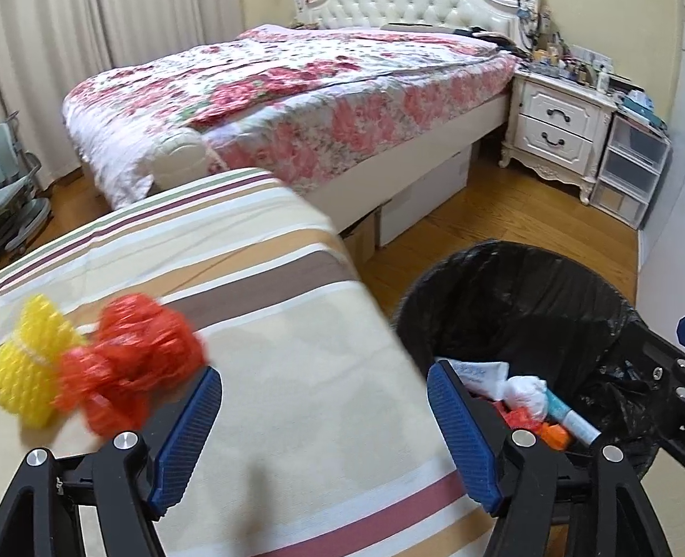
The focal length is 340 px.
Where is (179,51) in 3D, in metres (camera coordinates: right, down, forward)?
(-1.298, -1.864, 2.094)

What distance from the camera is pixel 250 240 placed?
0.770ft

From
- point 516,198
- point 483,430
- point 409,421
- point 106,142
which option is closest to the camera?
point 483,430

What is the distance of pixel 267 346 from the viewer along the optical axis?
0.557 feet

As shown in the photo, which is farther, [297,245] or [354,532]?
[297,245]

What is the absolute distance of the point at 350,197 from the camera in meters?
0.830

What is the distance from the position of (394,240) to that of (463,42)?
95.4cm

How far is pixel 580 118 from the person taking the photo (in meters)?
1.167

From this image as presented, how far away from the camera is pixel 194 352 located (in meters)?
0.147

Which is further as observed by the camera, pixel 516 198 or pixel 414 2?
pixel 414 2

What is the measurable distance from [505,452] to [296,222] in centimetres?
21.3

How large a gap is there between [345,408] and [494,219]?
135.0cm

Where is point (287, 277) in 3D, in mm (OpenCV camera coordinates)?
(-33, -1, 205)

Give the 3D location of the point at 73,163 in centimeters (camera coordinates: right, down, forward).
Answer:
(-205.9, -90.7, 191.7)

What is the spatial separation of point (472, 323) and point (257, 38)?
7.337 ft

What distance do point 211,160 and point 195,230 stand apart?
0.268m

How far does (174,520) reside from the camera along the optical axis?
0.338 feet

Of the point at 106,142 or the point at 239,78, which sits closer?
the point at 106,142

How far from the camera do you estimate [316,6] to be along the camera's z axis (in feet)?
6.754

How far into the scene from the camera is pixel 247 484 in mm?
119

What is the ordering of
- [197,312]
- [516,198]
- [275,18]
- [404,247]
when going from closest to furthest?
1. [197,312]
2. [404,247]
3. [516,198]
4. [275,18]

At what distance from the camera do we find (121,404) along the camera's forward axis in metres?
0.121

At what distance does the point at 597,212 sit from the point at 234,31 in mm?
3079
